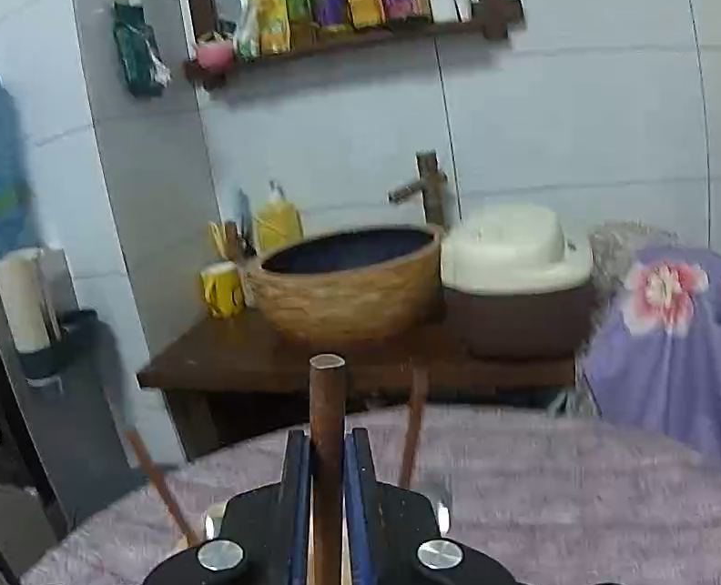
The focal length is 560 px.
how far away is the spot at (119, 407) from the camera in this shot Its depth is about 1136 millimetres.
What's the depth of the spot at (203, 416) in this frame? Around 1029 millimetres.
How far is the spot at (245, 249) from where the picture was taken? Roughly 1309 millimetres from the viewpoint.
